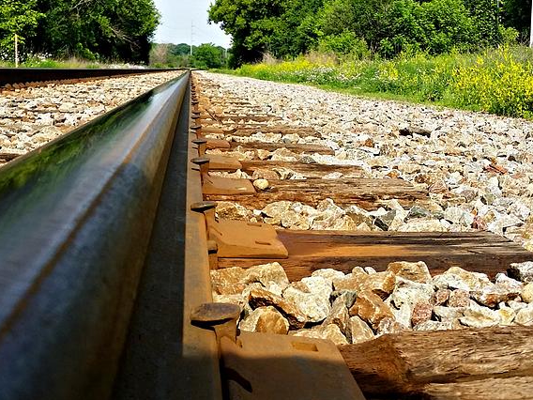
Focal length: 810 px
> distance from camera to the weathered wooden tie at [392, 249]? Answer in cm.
107.9 cm.
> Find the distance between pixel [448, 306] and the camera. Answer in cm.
103.6 cm.
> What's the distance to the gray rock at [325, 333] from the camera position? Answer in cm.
100.9 cm.
